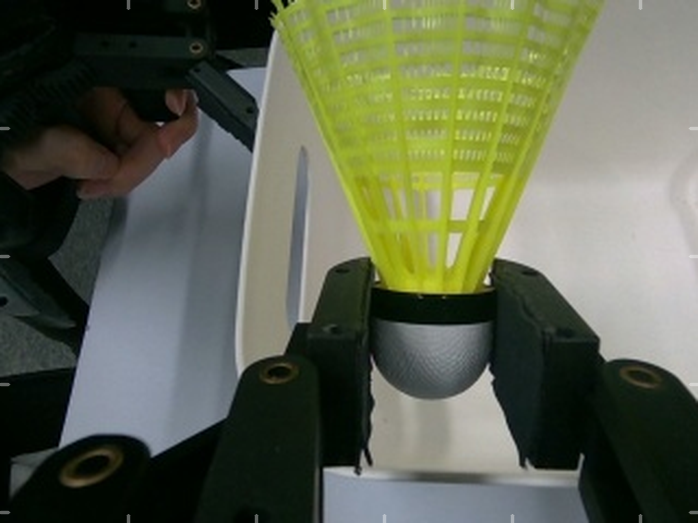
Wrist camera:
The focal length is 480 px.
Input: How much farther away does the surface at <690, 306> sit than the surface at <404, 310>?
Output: about 16.7 cm
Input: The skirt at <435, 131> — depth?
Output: about 7.2 cm
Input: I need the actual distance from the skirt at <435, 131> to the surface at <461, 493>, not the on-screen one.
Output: about 22.0 cm
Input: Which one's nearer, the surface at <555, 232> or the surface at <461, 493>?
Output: the surface at <461, 493>
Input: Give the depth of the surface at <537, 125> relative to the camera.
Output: about 7.3 cm
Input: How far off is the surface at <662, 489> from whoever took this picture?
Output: about 4.6 cm
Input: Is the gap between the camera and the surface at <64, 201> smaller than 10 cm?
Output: no
